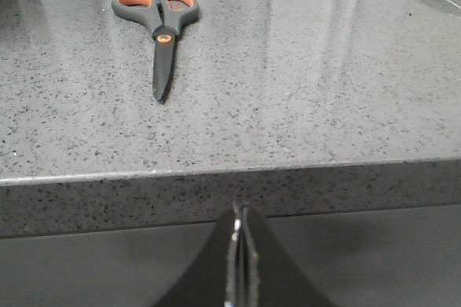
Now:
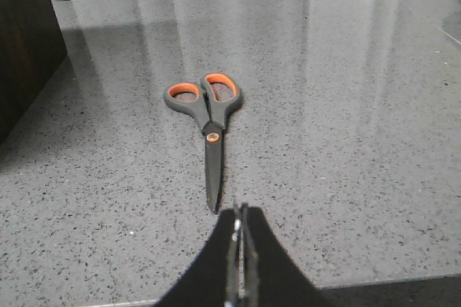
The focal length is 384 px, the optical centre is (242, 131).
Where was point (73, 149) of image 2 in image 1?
[1, 44]
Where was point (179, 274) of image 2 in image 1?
[115, 153]
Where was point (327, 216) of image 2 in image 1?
[284, 110]
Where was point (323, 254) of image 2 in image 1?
[278, 140]
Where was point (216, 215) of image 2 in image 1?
[163, 105]
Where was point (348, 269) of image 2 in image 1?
[303, 152]
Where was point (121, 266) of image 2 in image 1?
[46, 144]
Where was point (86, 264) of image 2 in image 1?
[4, 141]
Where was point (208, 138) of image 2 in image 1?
[159, 38]
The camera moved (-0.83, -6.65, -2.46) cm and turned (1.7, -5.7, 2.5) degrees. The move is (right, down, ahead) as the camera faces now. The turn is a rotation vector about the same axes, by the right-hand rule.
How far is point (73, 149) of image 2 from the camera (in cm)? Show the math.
Match in image 1: (1, 44)
Lens distortion: small
Without the rotation = (1, 44) rotated by (-1.7, 5.7, -2.5) degrees = (49, 69)
Parallax in y = 69 - 149 = -80 px
Pixels from centre = 69 - 131 = -62 px
Depth = (focal length × move down - pixels from centre × move ahead) / parallax = (384 × (-6.65) - (-62) × (-2.46)) / (-80) = (-2553.6 - 152.52) / (-80) = -2706.12 / (-80) = 33.8 cm
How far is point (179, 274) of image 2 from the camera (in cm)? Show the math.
Match in image 1: (115, 153)
Lens distortion: small
Without the rotation = (115, 153) rotated by (-1.7, 5.7, -2.5) degrees = (157, 168)
Parallax in y = 168 - 274 = -106 px
Pixels from centre = 168 - 131 = 37 px
Depth = (focal length × move down - pixels from centre × move ahead) / parallax = (384 × (-6.65) - 37 × (-2.46)) / (-106) = (-2553.6 - (-91.02)) / (-106) = -2462.58 / (-106) = 23.2 cm
